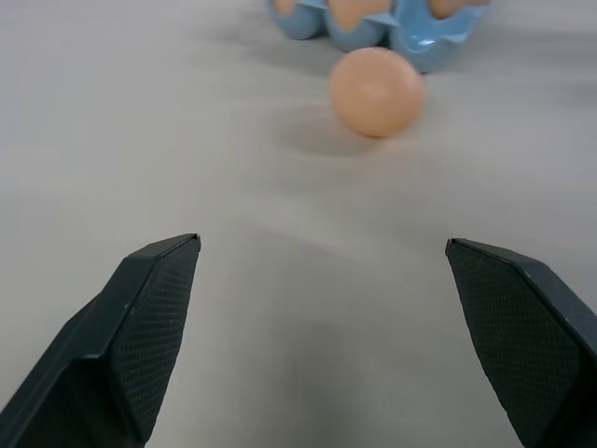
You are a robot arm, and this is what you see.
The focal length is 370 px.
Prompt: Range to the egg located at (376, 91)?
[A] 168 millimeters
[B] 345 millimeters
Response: A

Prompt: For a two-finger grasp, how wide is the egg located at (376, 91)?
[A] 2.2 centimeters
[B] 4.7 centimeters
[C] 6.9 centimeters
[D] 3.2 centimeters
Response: B

